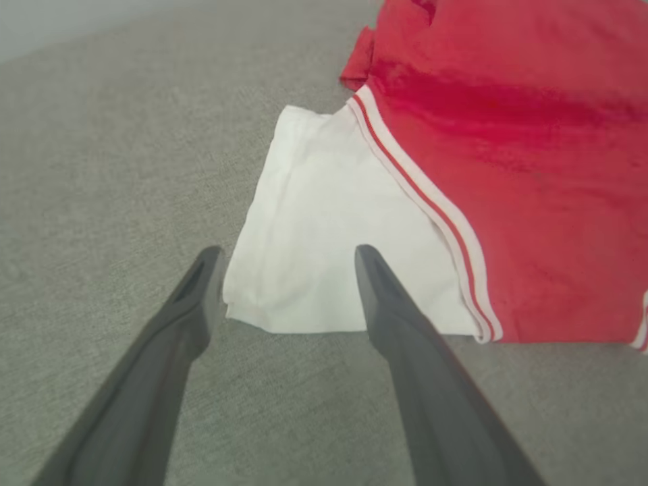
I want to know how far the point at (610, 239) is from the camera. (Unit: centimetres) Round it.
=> 19 centimetres or so.
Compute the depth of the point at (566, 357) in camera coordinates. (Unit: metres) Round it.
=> Depth: 0.18 metres.
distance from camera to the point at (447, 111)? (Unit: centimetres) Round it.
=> It's 21 centimetres away.
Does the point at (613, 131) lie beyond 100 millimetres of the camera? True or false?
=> true
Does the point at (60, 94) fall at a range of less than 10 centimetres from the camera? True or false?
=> false
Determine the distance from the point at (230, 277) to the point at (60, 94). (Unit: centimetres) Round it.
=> About 20 centimetres apart.
